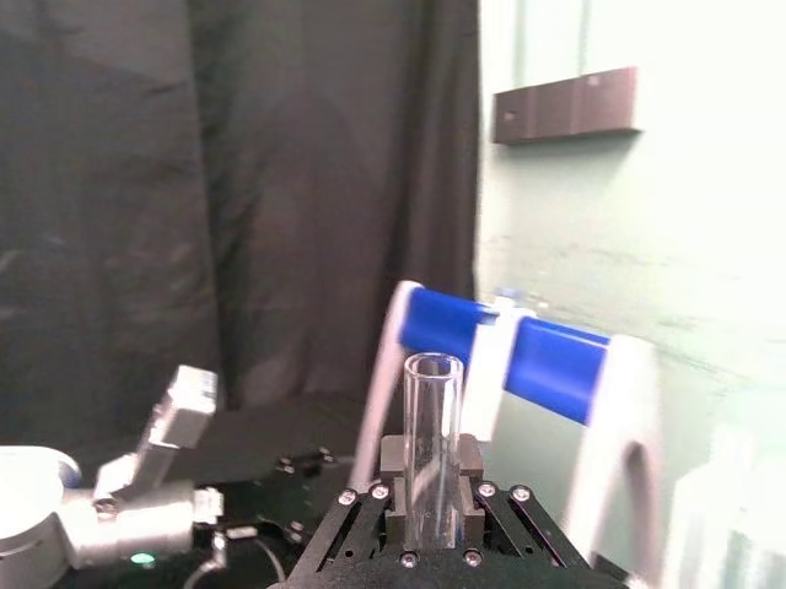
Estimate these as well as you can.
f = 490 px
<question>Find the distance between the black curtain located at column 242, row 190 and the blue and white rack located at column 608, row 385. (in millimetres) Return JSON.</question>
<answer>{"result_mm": 631}</answer>
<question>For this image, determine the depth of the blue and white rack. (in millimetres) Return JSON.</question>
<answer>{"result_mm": 352}</answer>
